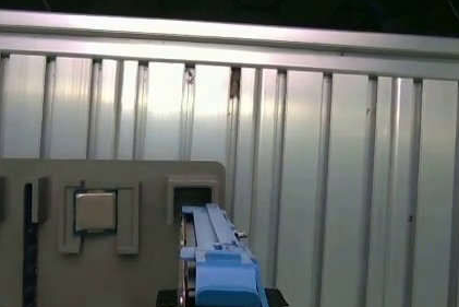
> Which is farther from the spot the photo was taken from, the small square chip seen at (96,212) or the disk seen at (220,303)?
the small square chip
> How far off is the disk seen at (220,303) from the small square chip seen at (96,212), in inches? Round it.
10 inches
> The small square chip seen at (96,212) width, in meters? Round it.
0.03 meters
